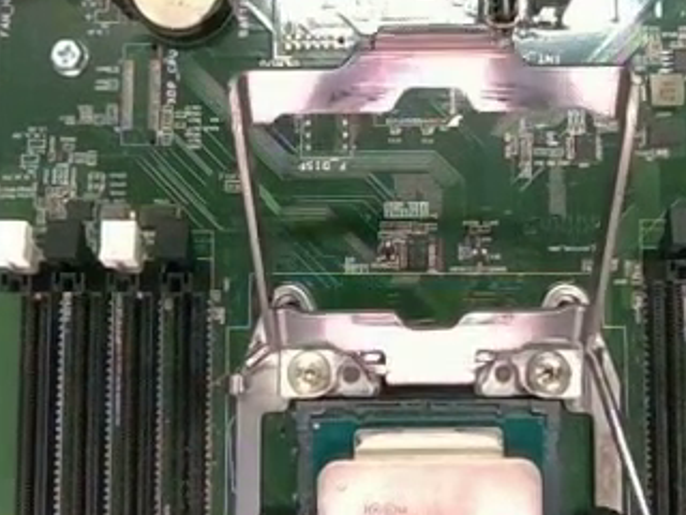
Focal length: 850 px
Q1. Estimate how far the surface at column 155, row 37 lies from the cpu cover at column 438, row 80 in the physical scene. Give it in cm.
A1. ~6.0 centimetres

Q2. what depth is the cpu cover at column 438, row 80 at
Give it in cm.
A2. ~17.3 centimetres

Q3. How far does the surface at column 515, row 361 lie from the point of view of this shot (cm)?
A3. ~16.4 centimetres

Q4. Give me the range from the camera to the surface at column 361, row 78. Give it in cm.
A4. ~17.2 centimetres

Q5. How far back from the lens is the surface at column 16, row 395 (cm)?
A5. ~17.5 centimetres

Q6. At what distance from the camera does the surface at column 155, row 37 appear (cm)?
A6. ~17.8 centimetres

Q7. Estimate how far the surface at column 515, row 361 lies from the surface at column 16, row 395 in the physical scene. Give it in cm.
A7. ~9.9 centimetres

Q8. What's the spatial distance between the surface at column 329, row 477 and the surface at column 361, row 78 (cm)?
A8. ~7.9 centimetres

